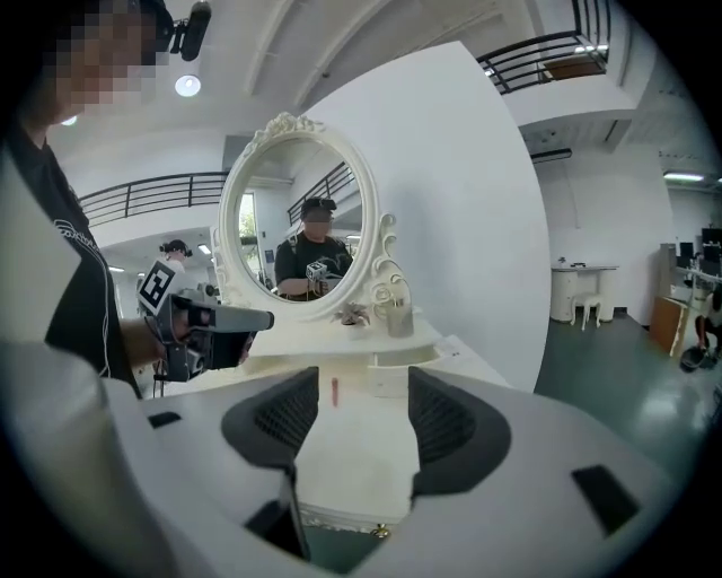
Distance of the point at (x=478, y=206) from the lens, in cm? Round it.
Around 45 centimeters.
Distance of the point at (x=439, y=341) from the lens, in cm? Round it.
Around 37 centimeters.
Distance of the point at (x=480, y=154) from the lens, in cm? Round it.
Around 41 centimeters.
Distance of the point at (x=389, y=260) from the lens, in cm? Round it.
Around 47 centimeters.
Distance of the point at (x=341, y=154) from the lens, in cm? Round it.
Around 45 centimeters.
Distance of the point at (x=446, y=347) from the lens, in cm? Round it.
Around 48 centimeters.
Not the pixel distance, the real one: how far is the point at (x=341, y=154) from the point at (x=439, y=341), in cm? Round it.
Around 60 centimeters.
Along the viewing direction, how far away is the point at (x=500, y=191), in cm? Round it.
Around 40 centimeters.
